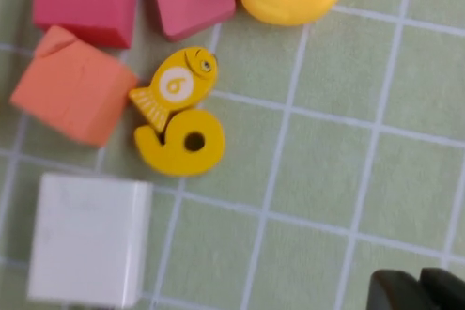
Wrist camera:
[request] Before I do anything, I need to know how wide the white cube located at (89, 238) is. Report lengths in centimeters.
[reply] Roughly 4.7 cm
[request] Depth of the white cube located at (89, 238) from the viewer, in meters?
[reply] Roughly 0.240 m
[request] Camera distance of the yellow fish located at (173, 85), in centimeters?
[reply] Roughly 25.4 cm
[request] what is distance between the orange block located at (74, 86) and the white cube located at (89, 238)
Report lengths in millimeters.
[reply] Roughly 63 mm
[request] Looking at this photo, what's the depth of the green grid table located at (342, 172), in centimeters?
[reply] Roughly 26.0 cm
